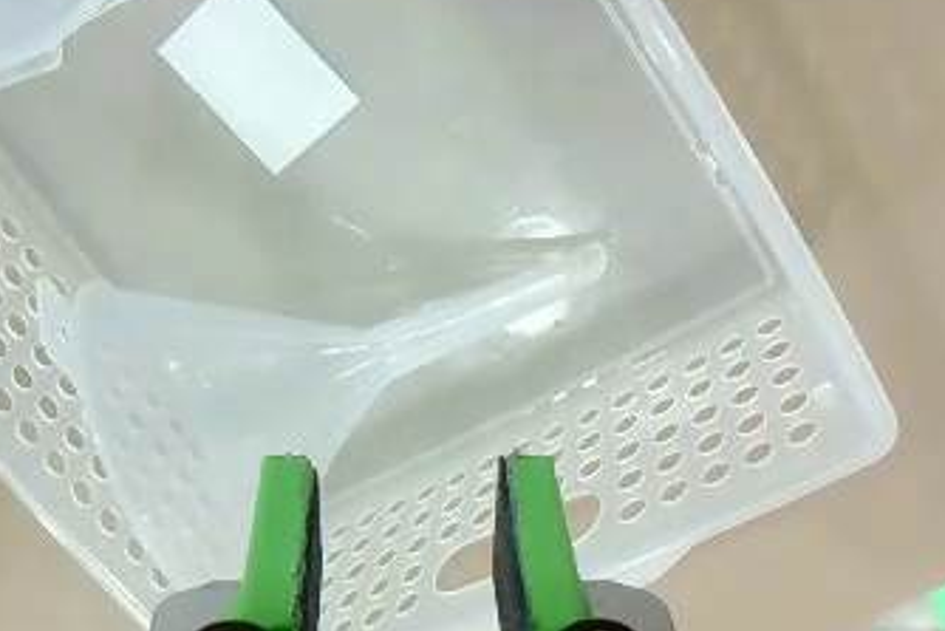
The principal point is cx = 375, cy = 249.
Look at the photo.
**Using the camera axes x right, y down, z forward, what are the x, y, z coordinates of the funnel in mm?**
(-33, 36, 320)

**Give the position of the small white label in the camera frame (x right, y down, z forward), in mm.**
(-35, -48, 290)

